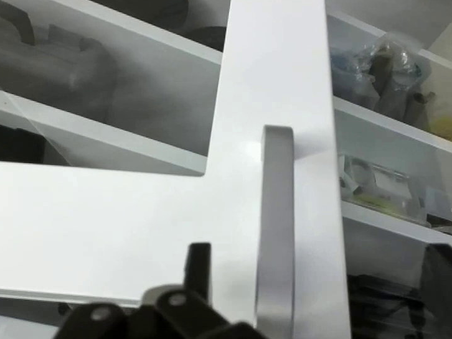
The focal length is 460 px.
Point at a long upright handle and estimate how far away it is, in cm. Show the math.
Pixel: (277, 235)
Endpoints: (260, 238), (294, 239)
Span in the image = √((294 − 260)² + (239 − 238)²) = 34 px
Real span ≈ 1.2 cm
Depth = focal length × real span / span in the image = 460 × 1.2 / 34 = 16.2 cm
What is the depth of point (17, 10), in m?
0.571
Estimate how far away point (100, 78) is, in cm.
63.5
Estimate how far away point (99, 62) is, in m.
0.624
